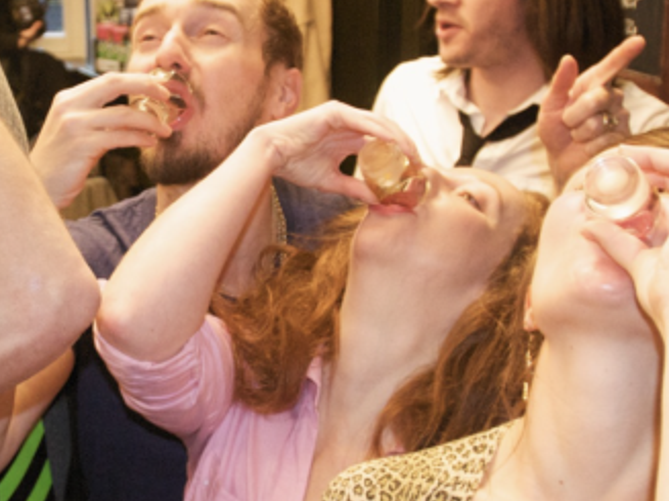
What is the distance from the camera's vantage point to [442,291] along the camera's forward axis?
61.8 inches

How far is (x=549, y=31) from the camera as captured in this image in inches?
110

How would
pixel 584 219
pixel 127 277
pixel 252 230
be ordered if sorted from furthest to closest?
1. pixel 252 230
2. pixel 127 277
3. pixel 584 219

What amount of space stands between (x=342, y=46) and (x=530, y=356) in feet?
13.2

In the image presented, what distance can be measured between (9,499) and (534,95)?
1676 mm

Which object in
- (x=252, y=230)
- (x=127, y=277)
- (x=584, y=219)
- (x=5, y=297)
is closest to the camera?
(x=5, y=297)

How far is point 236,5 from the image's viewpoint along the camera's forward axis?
2042mm

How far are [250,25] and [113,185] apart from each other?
296 cm

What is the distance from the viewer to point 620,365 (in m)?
1.20

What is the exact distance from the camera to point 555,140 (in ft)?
6.72

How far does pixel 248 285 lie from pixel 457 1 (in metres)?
1.14

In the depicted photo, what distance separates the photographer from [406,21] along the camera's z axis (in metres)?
5.28

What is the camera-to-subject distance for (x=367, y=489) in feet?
4.32

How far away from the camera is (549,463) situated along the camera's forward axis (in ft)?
4.15

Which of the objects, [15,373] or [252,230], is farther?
[252,230]

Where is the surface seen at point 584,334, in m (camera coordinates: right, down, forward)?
(0.22, 0.08, 1.20)

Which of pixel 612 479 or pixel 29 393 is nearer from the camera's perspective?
pixel 612 479

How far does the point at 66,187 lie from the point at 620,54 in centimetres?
84

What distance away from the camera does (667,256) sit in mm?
1076

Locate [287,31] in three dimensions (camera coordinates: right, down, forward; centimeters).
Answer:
(-8, -37, 215)

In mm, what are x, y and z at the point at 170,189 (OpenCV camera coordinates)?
(-260, -98, 2005)

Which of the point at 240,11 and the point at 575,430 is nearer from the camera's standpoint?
the point at 575,430

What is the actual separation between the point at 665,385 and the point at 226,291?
0.94m
